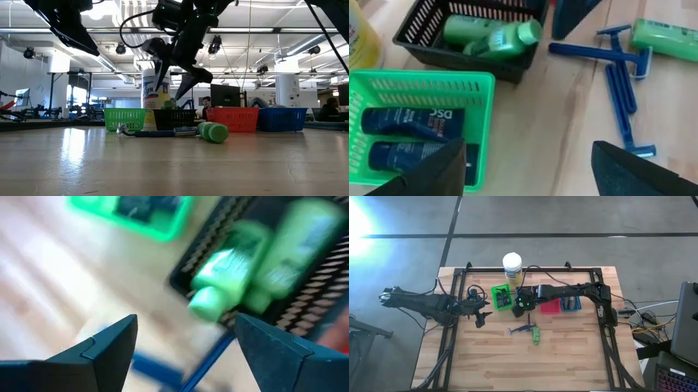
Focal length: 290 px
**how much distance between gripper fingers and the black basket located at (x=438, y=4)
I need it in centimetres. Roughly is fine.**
32

